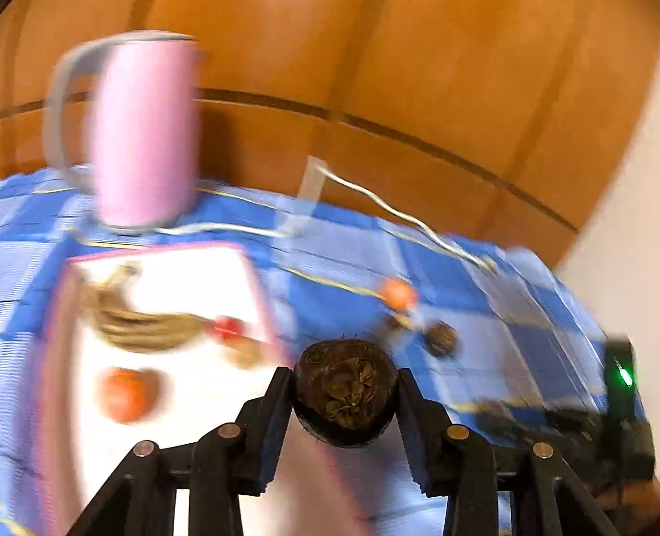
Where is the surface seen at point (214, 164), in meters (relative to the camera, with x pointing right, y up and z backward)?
(-0.201, 0.183, -0.464)

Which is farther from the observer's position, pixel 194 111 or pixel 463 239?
pixel 463 239

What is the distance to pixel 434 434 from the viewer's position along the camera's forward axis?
6.8 centimetres

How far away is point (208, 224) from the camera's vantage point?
34.8 centimetres

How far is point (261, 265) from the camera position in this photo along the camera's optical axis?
32.4 cm

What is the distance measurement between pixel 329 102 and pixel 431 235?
29.6 centimetres

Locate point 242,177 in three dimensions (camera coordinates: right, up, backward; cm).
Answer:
(-15.4, 16.1, -48.6)

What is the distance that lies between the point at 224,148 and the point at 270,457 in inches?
19.23

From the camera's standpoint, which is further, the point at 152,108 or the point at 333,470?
the point at 152,108

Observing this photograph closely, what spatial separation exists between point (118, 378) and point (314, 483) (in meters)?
0.148

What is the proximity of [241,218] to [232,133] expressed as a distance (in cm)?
17.0

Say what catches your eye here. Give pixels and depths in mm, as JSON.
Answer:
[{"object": "pink-rimmed tray", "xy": [201, 394], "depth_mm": 189}, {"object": "orange", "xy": [124, 395], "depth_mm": 140}, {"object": "pink kettle", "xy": [146, 132], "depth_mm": 246}, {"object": "banana", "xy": [143, 328], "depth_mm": 189}, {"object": "red fruit", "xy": [226, 328], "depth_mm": 221}]

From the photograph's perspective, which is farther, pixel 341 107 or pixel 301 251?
pixel 341 107

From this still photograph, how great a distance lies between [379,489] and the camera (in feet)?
0.543

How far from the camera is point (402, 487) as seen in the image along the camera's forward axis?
6.67 inches

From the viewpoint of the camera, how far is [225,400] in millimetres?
191

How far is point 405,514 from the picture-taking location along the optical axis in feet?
0.494

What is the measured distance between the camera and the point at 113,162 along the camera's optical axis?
0.246 m
